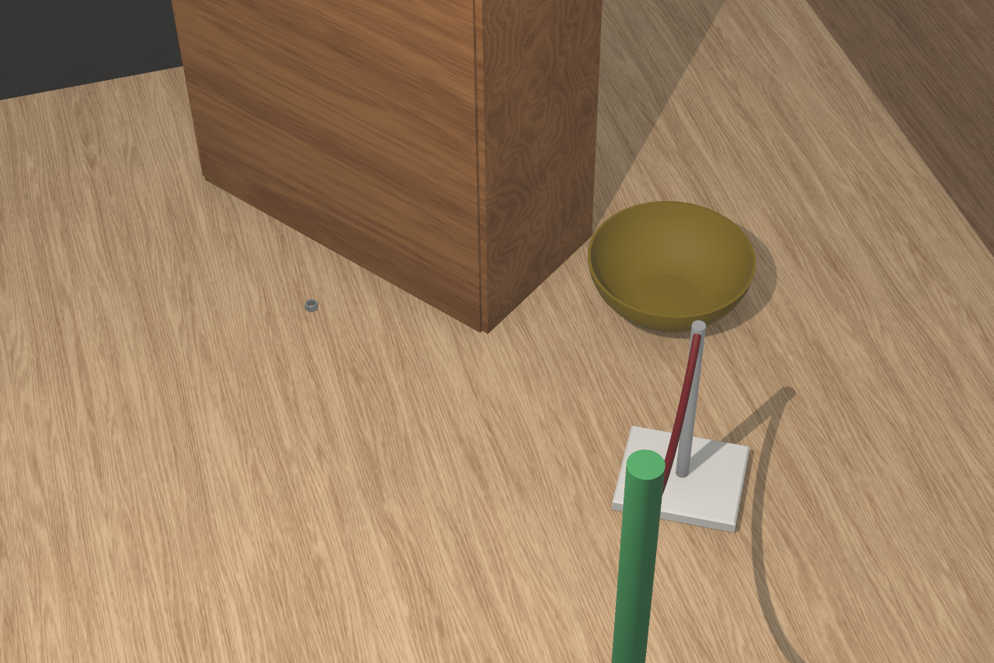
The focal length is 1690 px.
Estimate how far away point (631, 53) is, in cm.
212.4
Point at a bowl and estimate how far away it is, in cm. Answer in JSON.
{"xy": [671, 265], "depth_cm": 185.2}
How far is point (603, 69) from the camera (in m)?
2.10
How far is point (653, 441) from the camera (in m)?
1.67
